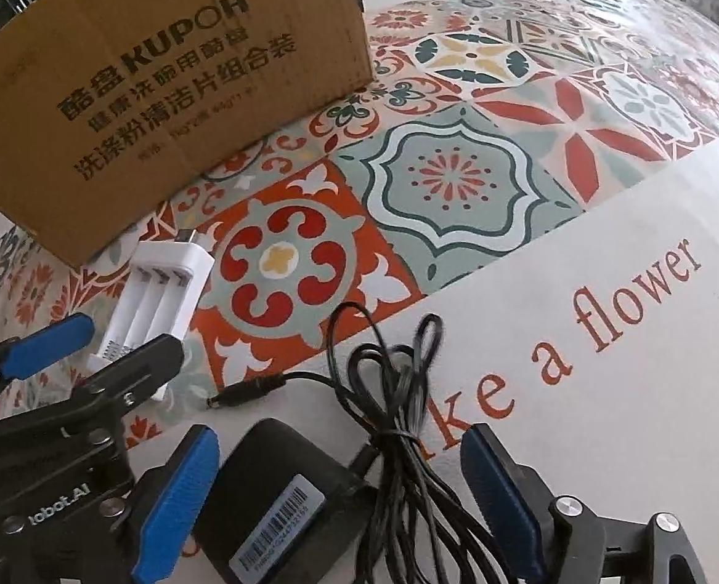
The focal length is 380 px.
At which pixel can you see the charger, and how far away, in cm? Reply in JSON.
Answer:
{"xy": [154, 306], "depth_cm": 16.5}

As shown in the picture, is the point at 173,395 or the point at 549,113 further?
the point at 549,113

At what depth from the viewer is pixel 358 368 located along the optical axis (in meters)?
0.138

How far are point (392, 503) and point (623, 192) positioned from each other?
180 millimetres

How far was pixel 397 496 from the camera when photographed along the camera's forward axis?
102 millimetres

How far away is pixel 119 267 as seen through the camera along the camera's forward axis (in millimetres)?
193

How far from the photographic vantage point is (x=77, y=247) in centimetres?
18.3

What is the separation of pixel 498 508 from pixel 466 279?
0.092 metres

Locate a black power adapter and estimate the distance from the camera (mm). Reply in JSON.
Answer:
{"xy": [278, 515], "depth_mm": 93}

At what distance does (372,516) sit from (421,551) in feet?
0.079

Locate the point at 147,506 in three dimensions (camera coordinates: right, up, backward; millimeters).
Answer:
(-47, -47, -65)

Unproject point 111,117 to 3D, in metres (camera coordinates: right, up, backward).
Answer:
(-0.120, 0.091, -0.145)

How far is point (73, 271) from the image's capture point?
0.668 ft

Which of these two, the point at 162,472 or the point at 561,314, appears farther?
the point at 561,314

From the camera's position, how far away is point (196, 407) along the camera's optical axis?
0.472 feet

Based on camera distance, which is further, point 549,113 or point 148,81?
point 549,113

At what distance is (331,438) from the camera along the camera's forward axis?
0.425ft

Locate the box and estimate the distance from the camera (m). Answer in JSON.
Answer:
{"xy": [161, 78], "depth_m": 0.147}

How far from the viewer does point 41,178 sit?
0.139 meters

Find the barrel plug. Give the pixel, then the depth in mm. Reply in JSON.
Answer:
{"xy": [247, 389], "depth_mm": 141}

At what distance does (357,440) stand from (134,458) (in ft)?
0.339
